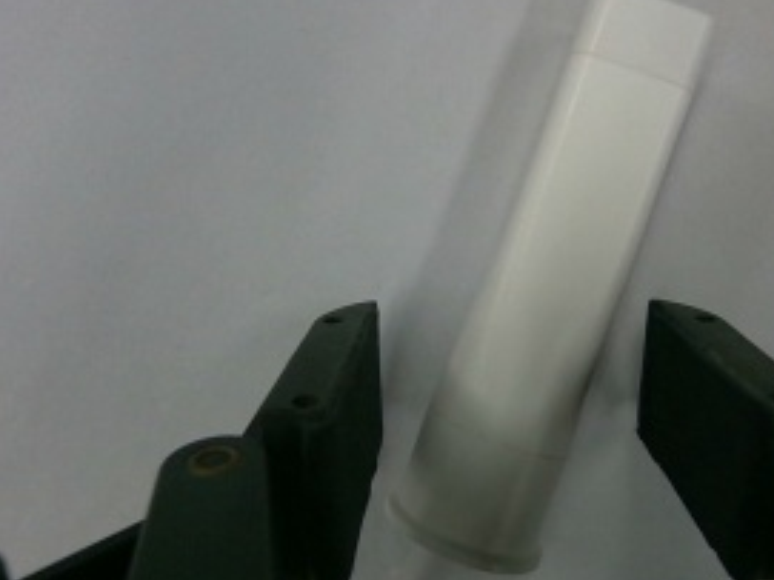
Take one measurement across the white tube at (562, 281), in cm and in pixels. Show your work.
Physical span ≈ 1.9 cm
Edges: (497, 259), (616, 299)
Apparent span = √((616 − 497)² + (299 − 259)²) = 126 px
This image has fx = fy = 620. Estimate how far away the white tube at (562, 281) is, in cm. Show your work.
Distance from the camera = focal length × physical span ÷ apparent span = 620 × 1.9 ÷ 126 = 9.3 cm
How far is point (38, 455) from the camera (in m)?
0.12
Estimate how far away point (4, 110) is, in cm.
11.3
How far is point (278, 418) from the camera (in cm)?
6.6
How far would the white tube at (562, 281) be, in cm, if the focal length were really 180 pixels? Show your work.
Distance from the camera = focal length × physical span ÷ apparent span = 180 × 1.9 ÷ 126 = 2.7 cm
